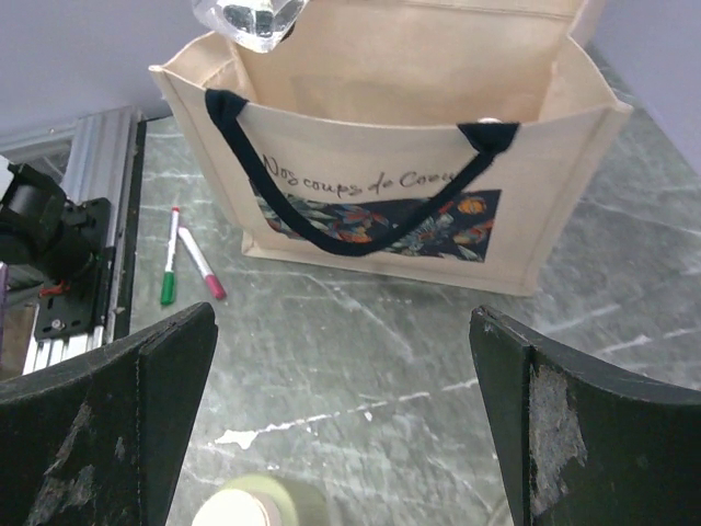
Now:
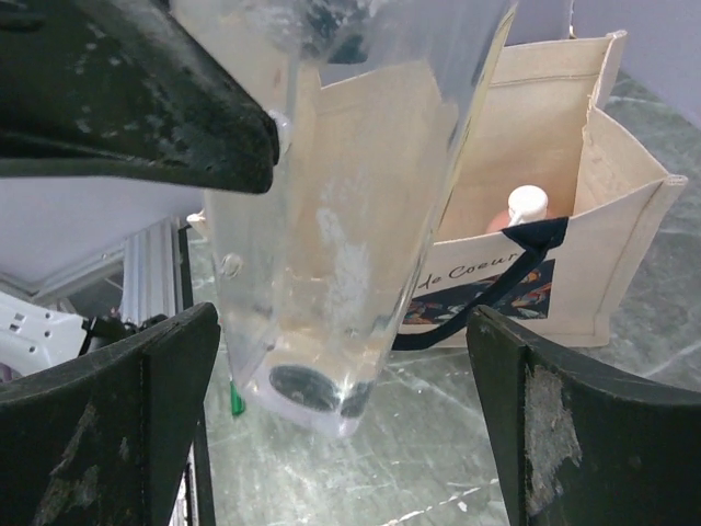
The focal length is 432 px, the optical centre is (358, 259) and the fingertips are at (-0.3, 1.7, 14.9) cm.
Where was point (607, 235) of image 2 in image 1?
[552, 166]
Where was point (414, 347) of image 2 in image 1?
[352, 253]
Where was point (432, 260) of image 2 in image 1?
[386, 154]
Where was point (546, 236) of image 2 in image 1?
[496, 137]
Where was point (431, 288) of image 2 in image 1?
[380, 194]
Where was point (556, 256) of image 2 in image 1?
[503, 186]
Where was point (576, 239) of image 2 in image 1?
[524, 165]
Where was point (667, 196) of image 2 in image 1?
[611, 126]
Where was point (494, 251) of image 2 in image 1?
[447, 161]
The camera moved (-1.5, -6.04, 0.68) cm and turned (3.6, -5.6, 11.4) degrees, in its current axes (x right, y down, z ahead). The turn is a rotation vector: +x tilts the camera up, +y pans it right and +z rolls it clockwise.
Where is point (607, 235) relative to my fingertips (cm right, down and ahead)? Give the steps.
In image 1: (552, 166)
Lens distortion: small
Without the rotation = (552, 166) rotated by (-3.6, 5.6, -11.4) degrees = (581, 148)
Parallax in y = 148 − 235 = -87 px
Pixels from centre = 148 − 259 = -111 px
Depth = (focal length × move down − pixels from centre × move ahead) ÷ parallax = (432 × (-6.04) − (-111) × 0.68) ÷ (-87) = (-2609.28 − (-75.48)) ÷ (-87) = -2533.8 ÷ (-87) = 29.1 cm
Right of the camera ≈ 16.9 cm
Down from the camera ≈ -1.7 cm
From the fingertips = (right, down, depth) − fingertips = (16.9, -1.7, 29.1) − (-0.3, 1.7, 14.9) = (17.2, -3.4, 14.2) cm
Is that point where the fingertips would close? no
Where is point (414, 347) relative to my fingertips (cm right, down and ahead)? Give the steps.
In image 1: (352, 253)
Lens distortion: small
Without the rotation = (352, 253) rotated by (-3.6, 5.6, -11.4) degrees = (396, 277)
Parallax in y = 277 − 347 = -70 px
Pixels from centre = 277 − 259 = 18 px
Depth = (focal length × move down − pixels from centre × move ahead) ÷ parallax = (432 × (-6.04) − 18 × 0.68) ÷ (-70) = (-2609.28 − 12.24) ÷ (-70) = -2621.52 ÷ (-70) = 37.5 cm
Right of the camera = (x − centre x) × depth ÷ focal length = (414 − 358) × 37.5 ÷ 432 = 4.9 cm
Down from the camera = (y − centre y) × depth ÷ focal length = (347 − 259) × 37.5 ÷ 432 = 7.6 cm
From the fingertips = (right, down, depth) − fingertips = (4.9, 7.6, 37.5) − (-0.3, 1.7, 14.9) = (5.2, 5.9, 22.6) cm
Is that point where the fingertips would close? no
